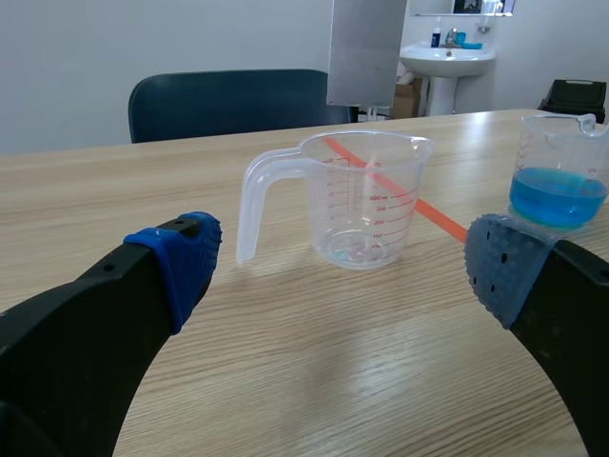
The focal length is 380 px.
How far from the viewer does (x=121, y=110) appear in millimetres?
889

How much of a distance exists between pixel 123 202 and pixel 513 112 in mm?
792

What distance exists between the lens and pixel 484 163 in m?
0.511

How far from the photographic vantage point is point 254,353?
21.8 cm

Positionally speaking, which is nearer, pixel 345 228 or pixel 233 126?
pixel 345 228

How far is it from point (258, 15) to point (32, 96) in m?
0.585

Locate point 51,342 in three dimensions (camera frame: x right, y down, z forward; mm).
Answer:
(-43, 18, 62)

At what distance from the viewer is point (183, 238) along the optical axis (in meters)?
0.101

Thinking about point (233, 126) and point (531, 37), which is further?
point (531, 37)

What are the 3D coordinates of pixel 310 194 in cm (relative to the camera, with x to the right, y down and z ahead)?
(0.2, -2.9, 26.9)

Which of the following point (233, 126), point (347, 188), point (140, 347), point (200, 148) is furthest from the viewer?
point (233, 126)

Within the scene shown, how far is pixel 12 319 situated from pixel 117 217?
33.7 centimetres

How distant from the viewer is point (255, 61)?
3.443ft

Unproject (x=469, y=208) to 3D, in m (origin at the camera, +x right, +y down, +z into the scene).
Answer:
(0.167, -0.027, 0.385)

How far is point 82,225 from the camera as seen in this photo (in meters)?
0.351

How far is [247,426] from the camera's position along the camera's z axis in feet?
0.585

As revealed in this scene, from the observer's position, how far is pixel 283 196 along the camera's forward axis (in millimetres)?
409

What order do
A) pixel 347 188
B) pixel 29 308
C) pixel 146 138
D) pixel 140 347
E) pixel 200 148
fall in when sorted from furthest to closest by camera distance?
pixel 146 138 → pixel 200 148 → pixel 347 188 → pixel 140 347 → pixel 29 308

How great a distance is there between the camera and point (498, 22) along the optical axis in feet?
7.774

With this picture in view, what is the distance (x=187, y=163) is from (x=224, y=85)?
291 mm

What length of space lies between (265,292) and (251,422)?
3.92 inches

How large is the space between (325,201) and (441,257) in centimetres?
11.5

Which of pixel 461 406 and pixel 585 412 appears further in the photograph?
pixel 461 406
